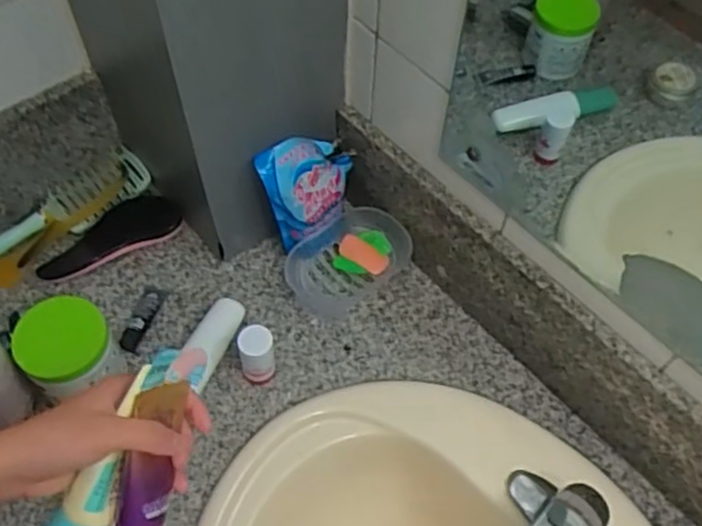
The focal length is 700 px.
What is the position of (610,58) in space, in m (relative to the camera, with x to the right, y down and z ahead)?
(0.401, -0.316, 1.070)

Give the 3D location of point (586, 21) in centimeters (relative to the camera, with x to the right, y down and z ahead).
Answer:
(32.6, -33.5, 96.0)

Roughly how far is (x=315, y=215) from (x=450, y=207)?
6.39 inches

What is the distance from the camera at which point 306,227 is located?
798mm

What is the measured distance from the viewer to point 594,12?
3.164ft

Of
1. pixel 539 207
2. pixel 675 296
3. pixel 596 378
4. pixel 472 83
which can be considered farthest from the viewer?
pixel 472 83

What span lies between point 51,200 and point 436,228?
484 mm

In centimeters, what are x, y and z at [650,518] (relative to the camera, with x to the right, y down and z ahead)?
(30.5, 26.0, 70.6)

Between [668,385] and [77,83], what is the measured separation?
2.309 feet

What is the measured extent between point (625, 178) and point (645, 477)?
0.402 meters

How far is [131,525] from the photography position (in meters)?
0.464

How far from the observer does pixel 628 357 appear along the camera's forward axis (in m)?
0.640

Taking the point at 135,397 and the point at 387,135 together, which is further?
the point at 387,135

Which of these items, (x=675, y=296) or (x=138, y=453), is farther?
(x=675, y=296)

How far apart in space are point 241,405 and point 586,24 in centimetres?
68.7

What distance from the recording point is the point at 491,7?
1078mm

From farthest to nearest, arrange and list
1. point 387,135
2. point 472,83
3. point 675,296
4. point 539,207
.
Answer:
point 472,83 > point 539,207 > point 387,135 > point 675,296

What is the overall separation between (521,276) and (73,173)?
0.572 meters

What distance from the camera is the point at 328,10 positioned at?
2.215 ft

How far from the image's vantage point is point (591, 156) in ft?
3.165

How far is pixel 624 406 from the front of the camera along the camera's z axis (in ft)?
2.237

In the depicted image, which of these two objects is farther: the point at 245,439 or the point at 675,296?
the point at 245,439

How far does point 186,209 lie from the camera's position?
87.2 centimetres
